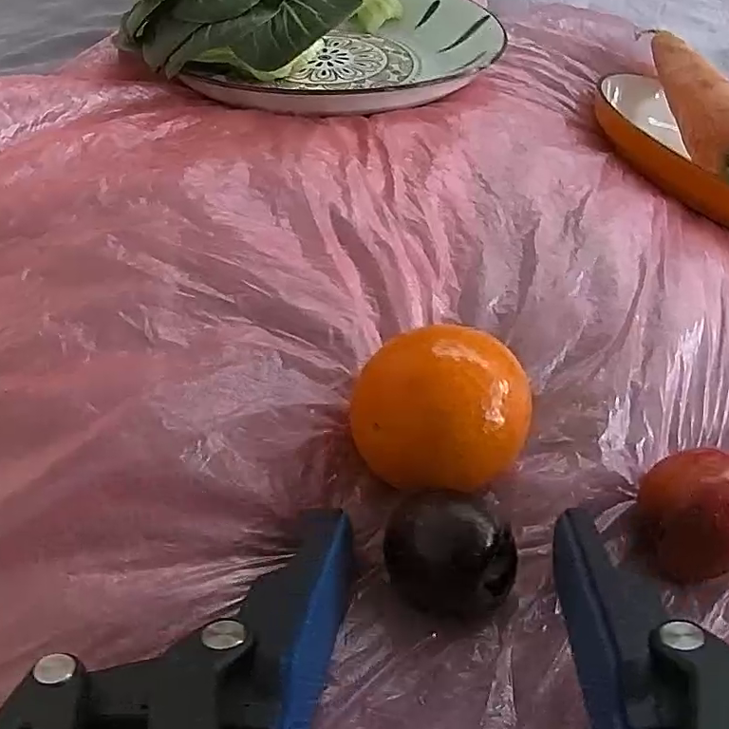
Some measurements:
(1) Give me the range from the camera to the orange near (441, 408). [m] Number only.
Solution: 0.116
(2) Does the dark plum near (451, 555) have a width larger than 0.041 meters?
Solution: no
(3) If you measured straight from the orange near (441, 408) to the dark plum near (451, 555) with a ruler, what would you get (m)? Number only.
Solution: 0.029
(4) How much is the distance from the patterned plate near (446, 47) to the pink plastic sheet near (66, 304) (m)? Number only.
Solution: 0.261
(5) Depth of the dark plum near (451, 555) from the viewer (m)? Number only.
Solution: 0.103
